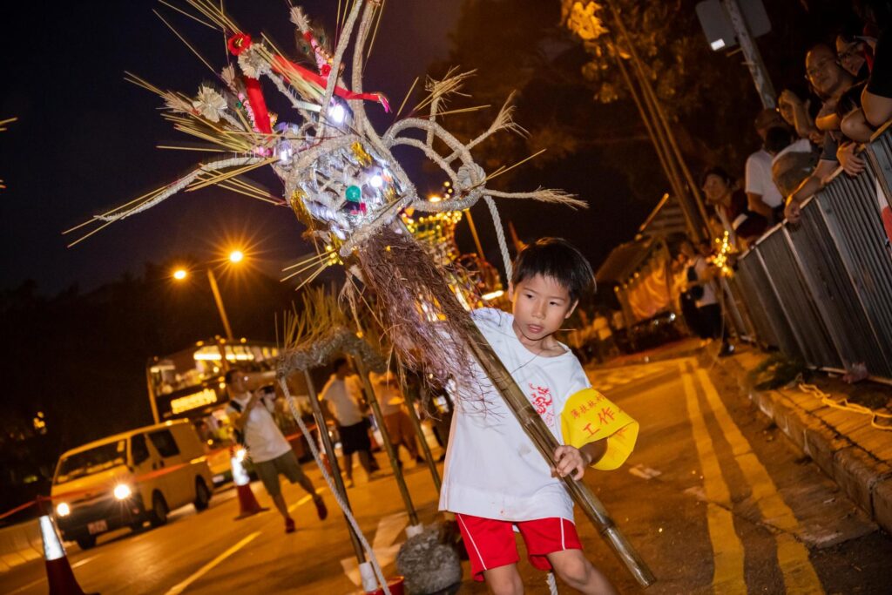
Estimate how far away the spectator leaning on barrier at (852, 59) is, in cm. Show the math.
Endpoints: (859, 34), (859, 80)
True size ≈ 30.4 cm
Apparent size = 80 - 34 = 46 px
Focal length ≈ 800 px
Depth = focal length × true size / apparent size = 800 × 30.4 / 46 = 528.7 cm
